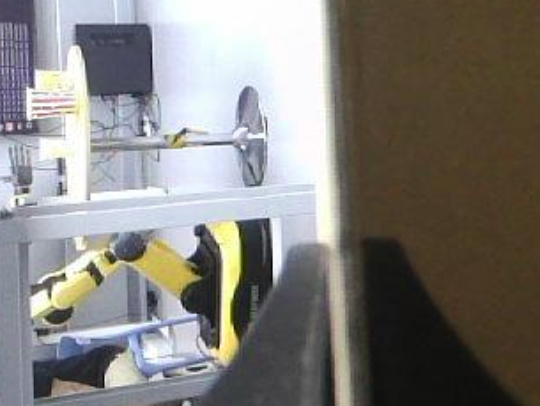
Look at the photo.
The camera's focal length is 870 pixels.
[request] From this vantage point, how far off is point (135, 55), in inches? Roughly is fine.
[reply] Close to 201 inches.
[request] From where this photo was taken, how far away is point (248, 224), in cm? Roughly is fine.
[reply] I'd estimate 319 centimetres.
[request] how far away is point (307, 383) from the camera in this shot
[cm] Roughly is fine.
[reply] About 9 centimetres from the camera.
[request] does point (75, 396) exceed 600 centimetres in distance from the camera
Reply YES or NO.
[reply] NO
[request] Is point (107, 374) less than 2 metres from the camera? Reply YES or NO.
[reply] NO
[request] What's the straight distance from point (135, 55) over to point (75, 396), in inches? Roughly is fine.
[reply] It's about 110 inches.
